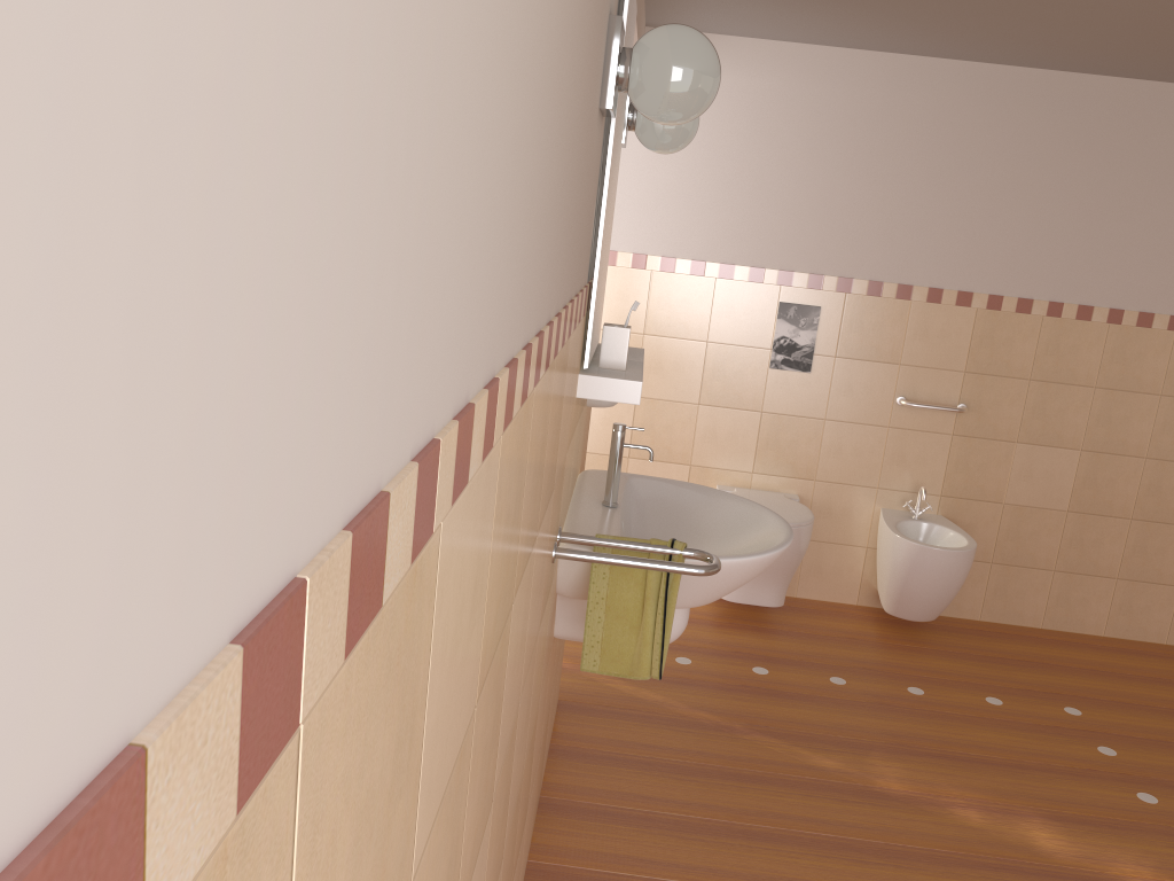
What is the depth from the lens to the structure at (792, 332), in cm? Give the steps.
Edges: (800, 303), (789, 369)
Actual span across the line of sight ≈ 27.6 cm
Apparent span = √((800 − 789)² + (369 − 303)²) = 67 px
Focal length ≈ 1020 px
Depth = focal length × actual span / apparent span = 1020 × 27.6 / 67 = 420.2 cm
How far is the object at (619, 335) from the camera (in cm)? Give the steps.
Edges: (635, 300), (620, 370)
Actual span across the line of sight ≈ 15.6 cm
Apparent span = √((635 − 620)² + (370 − 300)²) = 72 px
Depth = focal length × actual span / apparent span = 1020 × 15.6 / 72 = 221.0 cm
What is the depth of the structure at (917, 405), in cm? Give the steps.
Edges: (895, 400), (966, 409)
Actual span across the line of sight ≈ 29.7 cm
Apparent span = √((966 − 895)² + (409 − 400)²) = 72 px
Depth = focal length × actual span / apparent span = 1020 × 29.7 / 72 = 420.8 cm
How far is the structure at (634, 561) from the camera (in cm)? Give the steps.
Edges: (555, 543), (720, 563)
Actual span across the line of sight ≈ 33.0 cm
Apparent span = √((720 − 555)² + (563 − 543)²) = 166 px
Depth = focal length × actual span / apparent span = 1020 × 33.0 / 166 = 202.8 cm
